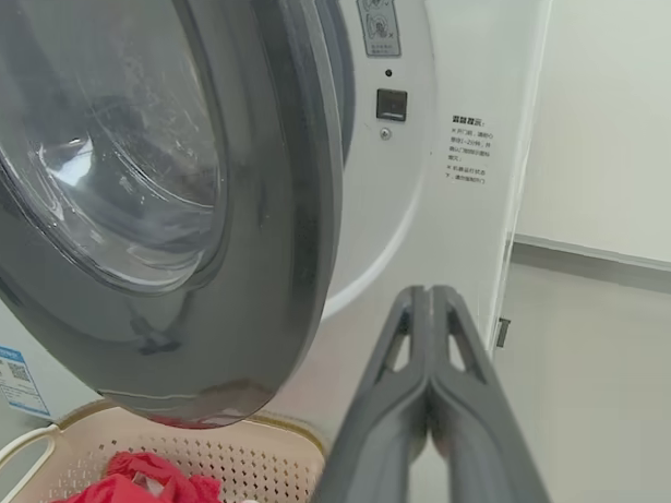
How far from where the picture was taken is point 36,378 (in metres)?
0.611

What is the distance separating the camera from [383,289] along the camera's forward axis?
0.396m

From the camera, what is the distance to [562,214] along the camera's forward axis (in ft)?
2.944

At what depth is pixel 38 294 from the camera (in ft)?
1.491

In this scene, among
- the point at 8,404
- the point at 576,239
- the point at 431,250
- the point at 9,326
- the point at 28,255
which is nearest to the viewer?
the point at 431,250

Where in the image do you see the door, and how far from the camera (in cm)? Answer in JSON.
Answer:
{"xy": [290, 188], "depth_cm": 22.1}

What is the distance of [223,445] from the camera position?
1.720 ft

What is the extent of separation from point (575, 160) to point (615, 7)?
23.7 centimetres

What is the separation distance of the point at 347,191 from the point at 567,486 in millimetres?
444

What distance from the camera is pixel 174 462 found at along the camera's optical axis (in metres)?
0.544

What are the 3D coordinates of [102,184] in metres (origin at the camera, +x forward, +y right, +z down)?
(0.469, -0.191, -0.055)

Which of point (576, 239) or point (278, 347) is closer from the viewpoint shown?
point (278, 347)

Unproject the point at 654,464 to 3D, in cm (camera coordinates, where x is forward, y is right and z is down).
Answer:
(59.6, 37.9, 25.6)

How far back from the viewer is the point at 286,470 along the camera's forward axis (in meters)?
0.509

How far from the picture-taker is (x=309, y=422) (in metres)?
0.496

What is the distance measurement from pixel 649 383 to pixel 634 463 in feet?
0.516

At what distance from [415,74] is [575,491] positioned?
0.500 metres

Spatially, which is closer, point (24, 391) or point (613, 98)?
point (24, 391)
